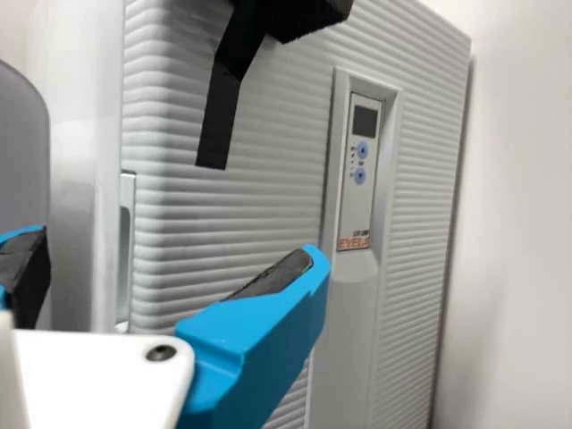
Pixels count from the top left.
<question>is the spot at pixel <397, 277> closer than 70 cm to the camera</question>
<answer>Yes.</answer>
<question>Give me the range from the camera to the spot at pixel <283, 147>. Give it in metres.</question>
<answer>I'd estimate 0.249 m.</answer>
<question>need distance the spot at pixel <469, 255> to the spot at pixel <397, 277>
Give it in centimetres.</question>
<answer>My estimate is 10.2 cm.</answer>
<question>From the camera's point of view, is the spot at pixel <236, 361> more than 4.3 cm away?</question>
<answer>Yes.</answer>
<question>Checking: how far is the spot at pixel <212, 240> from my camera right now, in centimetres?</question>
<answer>The spot at pixel <212, 240> sits about 22.6 cm away.</answer>
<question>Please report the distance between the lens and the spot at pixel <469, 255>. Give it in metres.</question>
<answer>Around 0.400 m.</answer>
